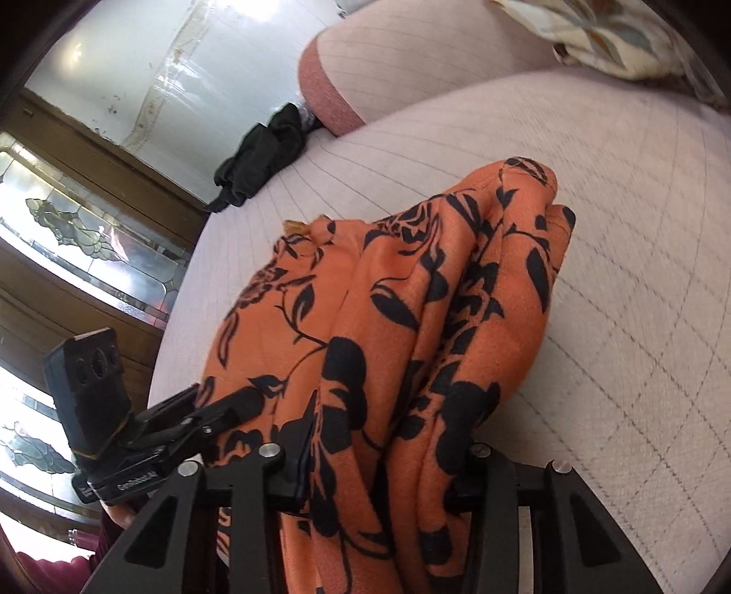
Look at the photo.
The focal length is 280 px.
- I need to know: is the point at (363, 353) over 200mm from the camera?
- No.
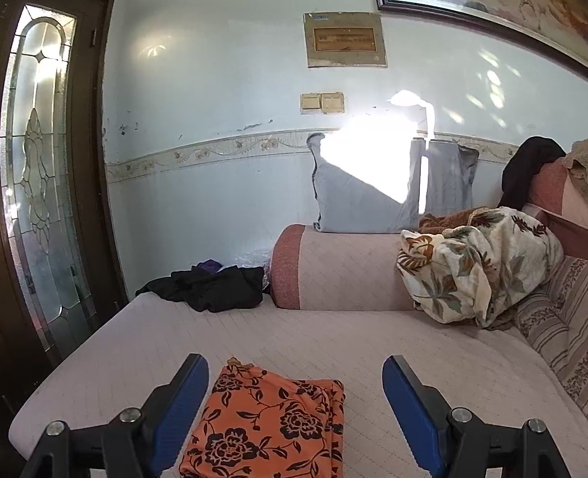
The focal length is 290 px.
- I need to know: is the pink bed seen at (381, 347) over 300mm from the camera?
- Yes.
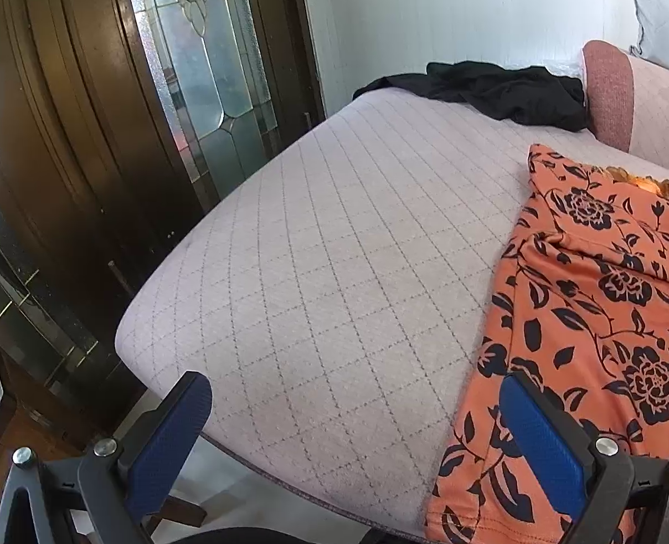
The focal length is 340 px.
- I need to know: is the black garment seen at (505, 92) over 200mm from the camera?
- Yes.
